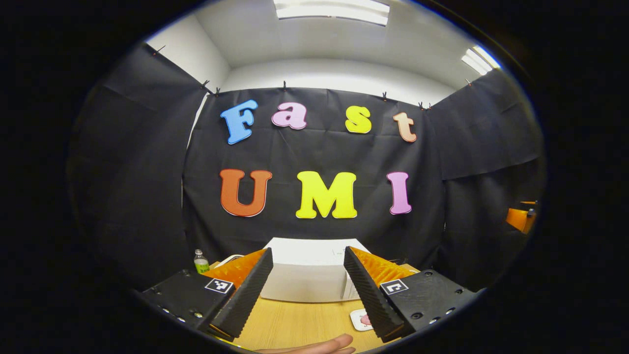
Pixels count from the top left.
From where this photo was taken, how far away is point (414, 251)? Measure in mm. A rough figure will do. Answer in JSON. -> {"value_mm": 799}
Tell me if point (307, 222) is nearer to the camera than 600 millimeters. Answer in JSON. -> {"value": false}
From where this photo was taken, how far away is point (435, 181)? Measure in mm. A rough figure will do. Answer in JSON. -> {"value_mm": 881}
